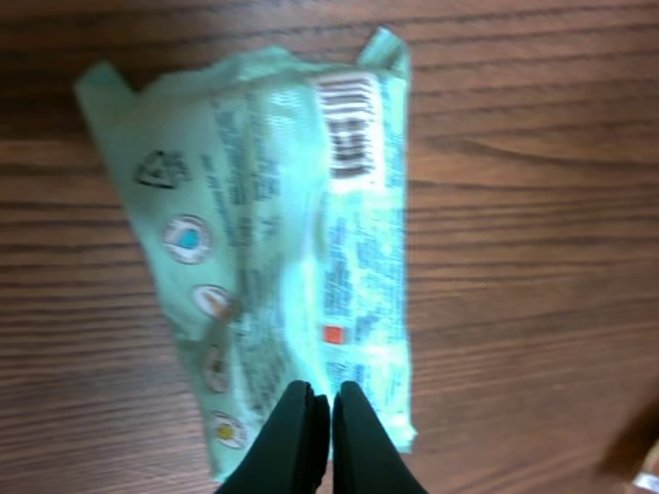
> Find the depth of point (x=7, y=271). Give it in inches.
Roughly 4.7 in from the viewpoint.
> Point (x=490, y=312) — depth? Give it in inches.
Its depth is about 7.1 in.
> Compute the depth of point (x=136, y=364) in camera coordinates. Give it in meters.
Estimated at 0.144 m.
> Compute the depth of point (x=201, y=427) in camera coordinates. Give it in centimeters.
Somewhere near 16.2 cm.
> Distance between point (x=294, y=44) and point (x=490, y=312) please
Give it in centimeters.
Estimated: 12.6 cm.
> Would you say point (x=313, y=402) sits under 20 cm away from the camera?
Yes.
